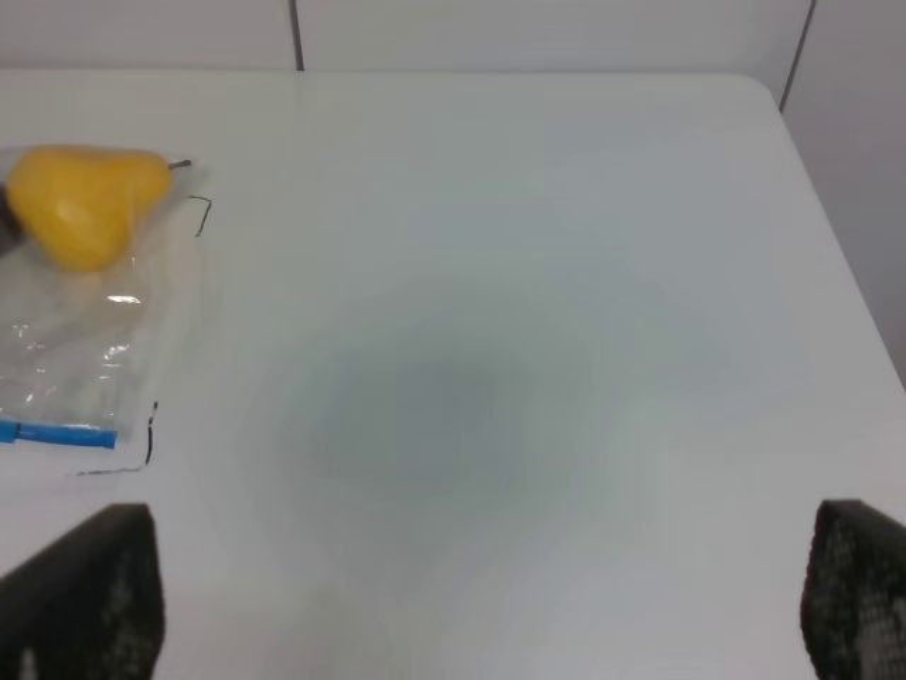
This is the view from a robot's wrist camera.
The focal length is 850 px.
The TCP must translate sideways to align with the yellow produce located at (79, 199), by 21.3 cm to the left.
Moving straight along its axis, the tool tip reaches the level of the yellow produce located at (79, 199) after 38.6 cm.
